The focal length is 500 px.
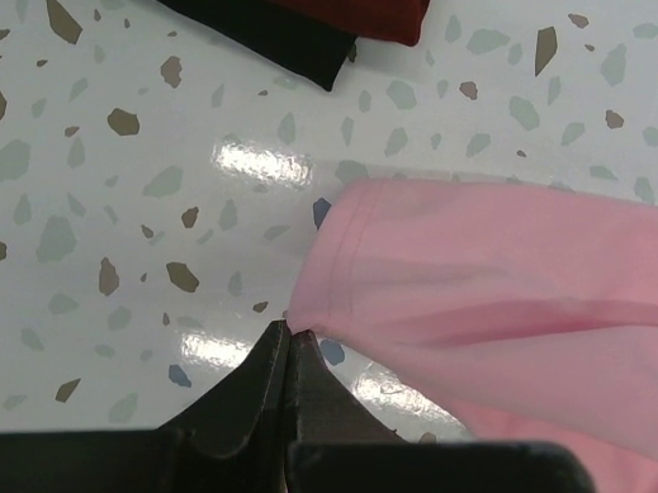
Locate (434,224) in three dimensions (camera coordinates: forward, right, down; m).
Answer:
(0.256, 0.054, -0.011)

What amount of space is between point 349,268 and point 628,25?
0.197m

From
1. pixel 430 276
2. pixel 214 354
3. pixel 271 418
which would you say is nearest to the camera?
pixel 271 418

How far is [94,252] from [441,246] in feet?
0.625

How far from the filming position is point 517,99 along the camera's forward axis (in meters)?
0.267

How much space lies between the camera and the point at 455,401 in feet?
0.875

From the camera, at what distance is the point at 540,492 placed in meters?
0.032

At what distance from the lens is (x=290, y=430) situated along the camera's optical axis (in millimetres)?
75

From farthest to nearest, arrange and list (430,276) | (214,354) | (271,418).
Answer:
(214,354), (430,276), (271,418)

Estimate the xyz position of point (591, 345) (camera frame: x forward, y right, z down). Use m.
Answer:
(0.252, 0.134, 0.050)

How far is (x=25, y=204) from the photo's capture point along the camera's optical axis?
0.901 ft

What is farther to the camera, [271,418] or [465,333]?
[465,333]

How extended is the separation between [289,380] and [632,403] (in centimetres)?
22.8

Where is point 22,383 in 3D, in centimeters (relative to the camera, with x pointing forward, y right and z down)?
(27.6, -17.6, 7.9)

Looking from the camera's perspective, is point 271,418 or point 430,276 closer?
point 271,418

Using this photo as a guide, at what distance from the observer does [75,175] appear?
0.274m

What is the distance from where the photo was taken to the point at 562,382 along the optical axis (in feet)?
0.824

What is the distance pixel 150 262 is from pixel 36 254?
0.219 ft

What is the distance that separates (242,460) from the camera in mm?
45

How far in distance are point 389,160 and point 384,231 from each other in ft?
0.135

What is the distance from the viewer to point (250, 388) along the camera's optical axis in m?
0.093
